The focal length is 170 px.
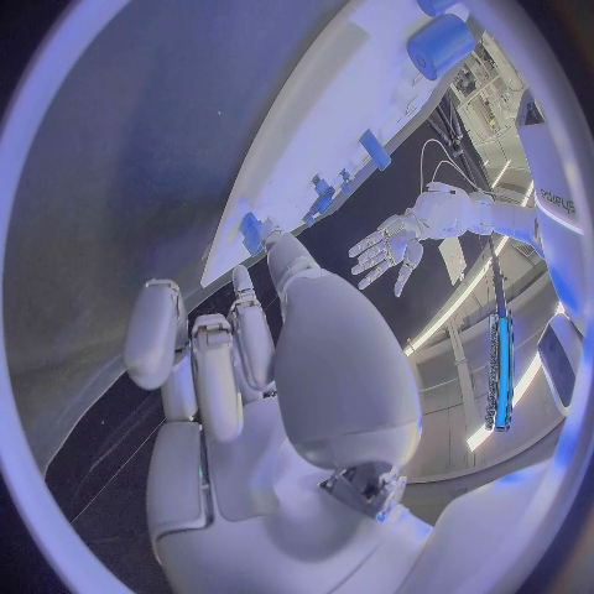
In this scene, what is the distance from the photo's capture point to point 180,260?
0.365ft

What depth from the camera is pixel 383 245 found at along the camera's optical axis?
13.15 inches

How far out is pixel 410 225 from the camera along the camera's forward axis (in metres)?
0.31

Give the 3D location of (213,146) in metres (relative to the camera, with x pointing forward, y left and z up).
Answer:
(0.062, 0.037, 0.057)

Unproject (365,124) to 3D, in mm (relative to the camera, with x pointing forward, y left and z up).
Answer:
(114, -69, 128)

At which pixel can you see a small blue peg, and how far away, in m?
(254,230), 0.130 m

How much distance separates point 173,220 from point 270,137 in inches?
2.60

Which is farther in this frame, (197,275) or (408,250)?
(408,250)

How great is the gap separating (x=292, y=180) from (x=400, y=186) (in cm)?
84.2

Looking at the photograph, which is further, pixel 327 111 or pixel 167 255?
pixel 167 255

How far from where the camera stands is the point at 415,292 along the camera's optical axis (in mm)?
1060

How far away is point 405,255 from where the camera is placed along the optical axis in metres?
0.31

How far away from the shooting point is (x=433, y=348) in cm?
243.9

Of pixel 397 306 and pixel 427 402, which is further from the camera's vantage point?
pixel 427 402

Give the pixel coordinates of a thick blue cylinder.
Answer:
(441, 42)

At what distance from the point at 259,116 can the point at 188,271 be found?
0.12 metres

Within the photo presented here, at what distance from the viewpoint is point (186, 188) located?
0.07 meters

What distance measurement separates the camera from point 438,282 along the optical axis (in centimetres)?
100.8

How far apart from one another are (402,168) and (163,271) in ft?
3.12
